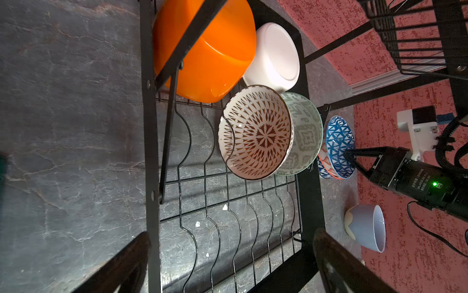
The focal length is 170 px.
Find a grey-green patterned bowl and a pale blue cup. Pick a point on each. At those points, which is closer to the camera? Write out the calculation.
Grey-green patterned bowl: pixel (306, 132), depth ≈ 26.5 cm
Pale blue cup: pixel (367, 228), depth ≈ 44.7 cm
Depths: 26.5 < 44.7
Closer to the camera: grey-green patterned bowl
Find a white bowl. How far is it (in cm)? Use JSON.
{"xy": [276, 55], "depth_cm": 25.1}
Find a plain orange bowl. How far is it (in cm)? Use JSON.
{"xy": [210, 50], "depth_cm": 15.0}
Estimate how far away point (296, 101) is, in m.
0.252
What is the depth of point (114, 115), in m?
0.183
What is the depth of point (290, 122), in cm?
17.9
